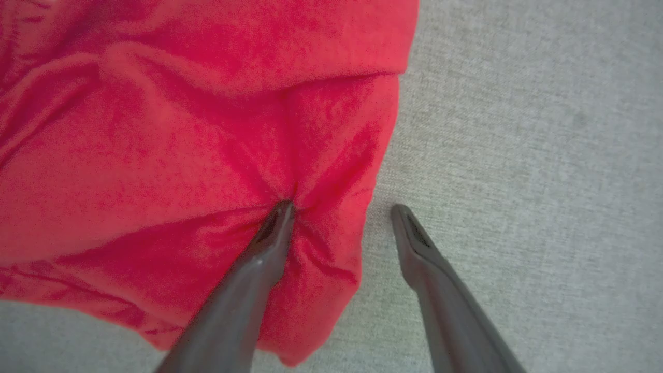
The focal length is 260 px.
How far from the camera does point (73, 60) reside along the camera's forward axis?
3.43 inches

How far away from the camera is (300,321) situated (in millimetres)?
100

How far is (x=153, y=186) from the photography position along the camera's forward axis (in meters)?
0.092

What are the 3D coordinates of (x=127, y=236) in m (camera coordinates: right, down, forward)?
(-0.078, 0.020, 0.096)

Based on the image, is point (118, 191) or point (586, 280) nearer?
point (118, 191)

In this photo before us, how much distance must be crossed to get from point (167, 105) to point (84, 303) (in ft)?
0.285

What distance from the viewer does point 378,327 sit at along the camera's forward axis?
0.347 ft

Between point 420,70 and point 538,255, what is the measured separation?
0.093m

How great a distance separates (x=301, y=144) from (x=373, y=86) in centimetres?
3.3

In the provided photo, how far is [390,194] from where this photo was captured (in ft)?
0.334

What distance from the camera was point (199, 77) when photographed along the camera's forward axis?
3.51 inches

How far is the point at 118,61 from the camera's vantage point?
8.6cm

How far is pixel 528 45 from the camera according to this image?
100 millimetres

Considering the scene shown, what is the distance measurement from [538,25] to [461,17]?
3.4 cm

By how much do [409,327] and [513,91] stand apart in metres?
0.105

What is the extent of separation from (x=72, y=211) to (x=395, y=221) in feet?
0.391

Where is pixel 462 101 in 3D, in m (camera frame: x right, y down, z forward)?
(0.051, -0.033, 0.100)

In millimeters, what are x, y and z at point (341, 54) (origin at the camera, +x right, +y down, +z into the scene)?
(3, -45, 87)

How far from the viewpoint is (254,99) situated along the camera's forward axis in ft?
0.303
